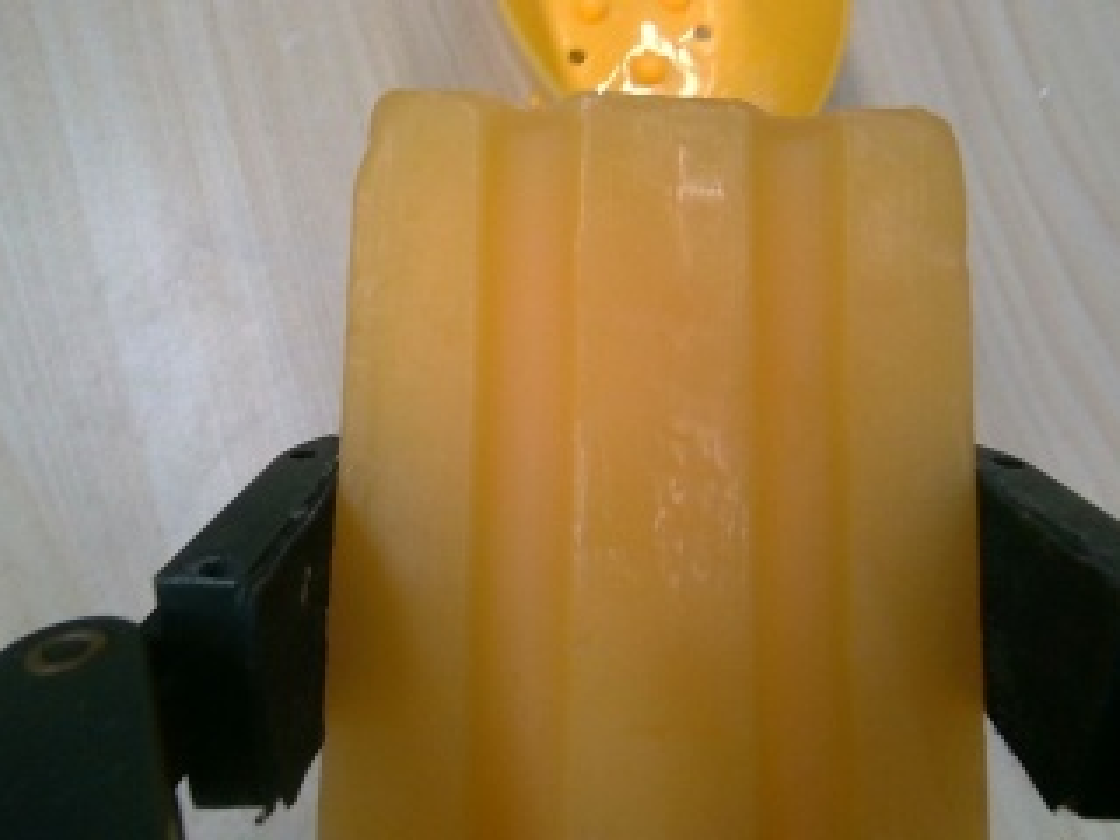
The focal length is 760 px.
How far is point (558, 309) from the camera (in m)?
0.07
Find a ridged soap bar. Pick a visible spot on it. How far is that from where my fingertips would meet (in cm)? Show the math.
Where the fingertips would meet: at (626, 463), depth ≈ 11.2 cm
Ridged soap bar: at (656, 589), depth ≈ 7.3 cm
Forward = object depth − fingertip depth = 7.3 − 11.2 = -3.9 cm
Right of the fingertips ≈ 0.0 cm
Down from the fingertips ≈ 1.0 cm
Distance = √(forward² + right² + down²) = √((-3.9)² + 0.0² + 1.0²) = 4.0 cm
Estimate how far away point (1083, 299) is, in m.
0.21
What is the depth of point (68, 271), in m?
0.19
